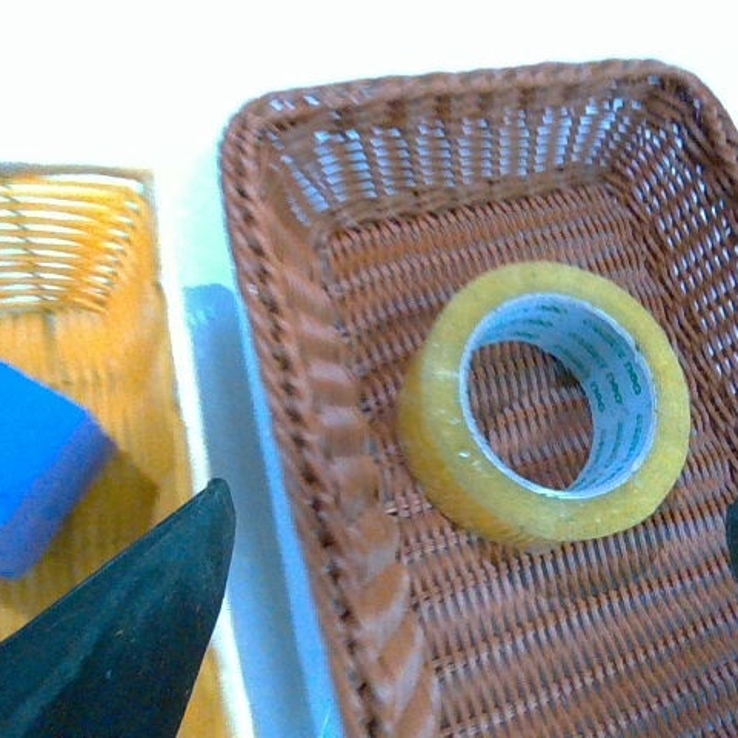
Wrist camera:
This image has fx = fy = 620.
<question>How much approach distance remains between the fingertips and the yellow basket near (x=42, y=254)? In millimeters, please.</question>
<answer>160 mm.</answer>
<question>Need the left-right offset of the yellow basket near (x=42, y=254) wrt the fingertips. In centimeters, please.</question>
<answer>Left 16.1 cm.</answer>
